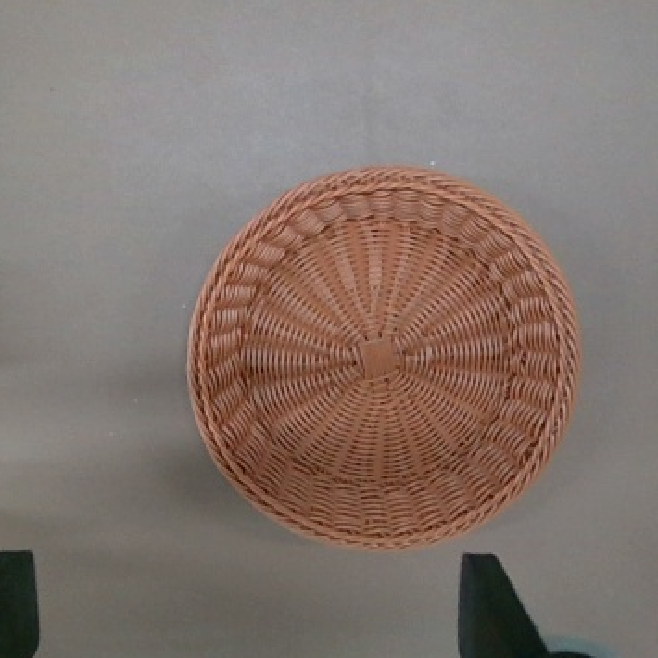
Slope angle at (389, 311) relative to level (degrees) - 1 degree
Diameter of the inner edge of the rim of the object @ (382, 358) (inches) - 11 inches
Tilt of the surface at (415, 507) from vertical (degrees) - 41 degrees
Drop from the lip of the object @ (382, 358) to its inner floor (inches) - 2 inches
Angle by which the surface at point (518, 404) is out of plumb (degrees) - 40 degrees
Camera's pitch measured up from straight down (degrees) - 8 degrees
